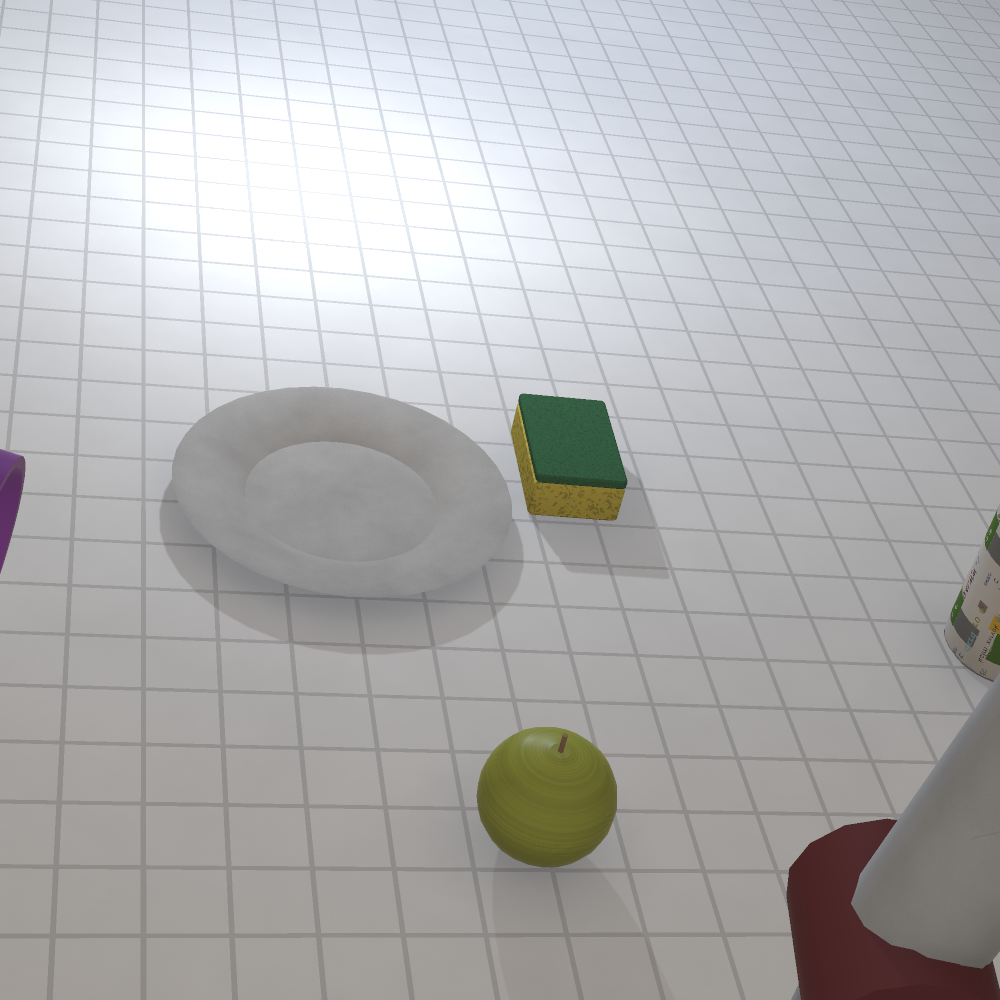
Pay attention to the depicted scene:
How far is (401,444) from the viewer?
1.090 m

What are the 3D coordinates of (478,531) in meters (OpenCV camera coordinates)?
(-0.012, 0.018, 1.030)

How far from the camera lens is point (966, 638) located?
3.368ft

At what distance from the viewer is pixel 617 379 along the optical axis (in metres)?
1.212

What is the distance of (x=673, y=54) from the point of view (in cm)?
168.8

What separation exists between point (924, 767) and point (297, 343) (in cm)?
48.4

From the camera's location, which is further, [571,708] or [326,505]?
[326,505]

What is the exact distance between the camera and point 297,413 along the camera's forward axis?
109.0cm

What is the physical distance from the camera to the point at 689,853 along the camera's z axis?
0.879 metres

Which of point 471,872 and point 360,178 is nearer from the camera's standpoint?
point 471,872

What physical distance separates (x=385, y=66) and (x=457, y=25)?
0.133 metres

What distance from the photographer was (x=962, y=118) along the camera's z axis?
5.577ft

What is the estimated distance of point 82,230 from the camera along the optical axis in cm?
123.2

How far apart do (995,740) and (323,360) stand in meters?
0.692

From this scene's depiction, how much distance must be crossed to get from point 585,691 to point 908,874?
391 mm

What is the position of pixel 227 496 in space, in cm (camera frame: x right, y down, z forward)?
(-15.5, -0.2, 101.7)

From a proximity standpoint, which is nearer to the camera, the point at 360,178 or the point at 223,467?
the point at 223,467
